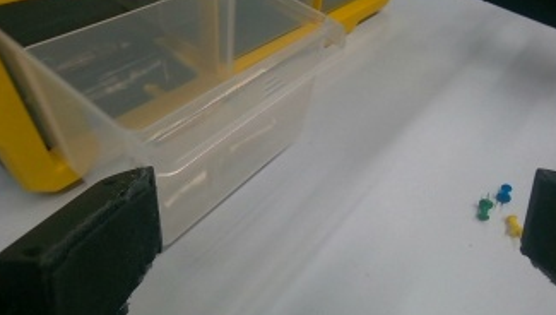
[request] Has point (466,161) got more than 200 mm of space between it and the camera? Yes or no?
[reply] Yes.
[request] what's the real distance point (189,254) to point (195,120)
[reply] I get 97 mm.
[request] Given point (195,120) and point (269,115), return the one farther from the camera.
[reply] I'd go with point (269,115).
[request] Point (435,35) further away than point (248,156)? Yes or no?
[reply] Yes.
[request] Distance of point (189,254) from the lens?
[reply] 201 mm or so.
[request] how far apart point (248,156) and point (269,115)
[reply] They're about 26 mm apart.
